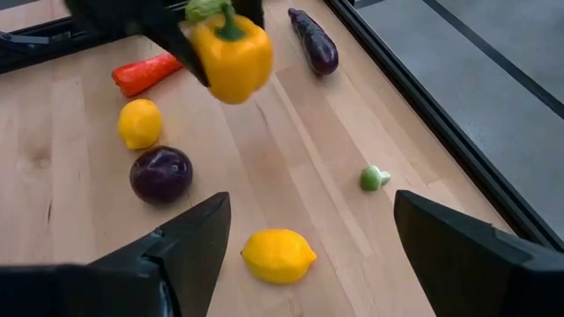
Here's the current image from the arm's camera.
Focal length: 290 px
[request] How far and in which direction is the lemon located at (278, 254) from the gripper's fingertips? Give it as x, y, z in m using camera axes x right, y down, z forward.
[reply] -0.013, 0.070, 0.155
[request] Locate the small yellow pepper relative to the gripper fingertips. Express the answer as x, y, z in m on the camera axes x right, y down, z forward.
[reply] -0.053, -0.118, 0.139
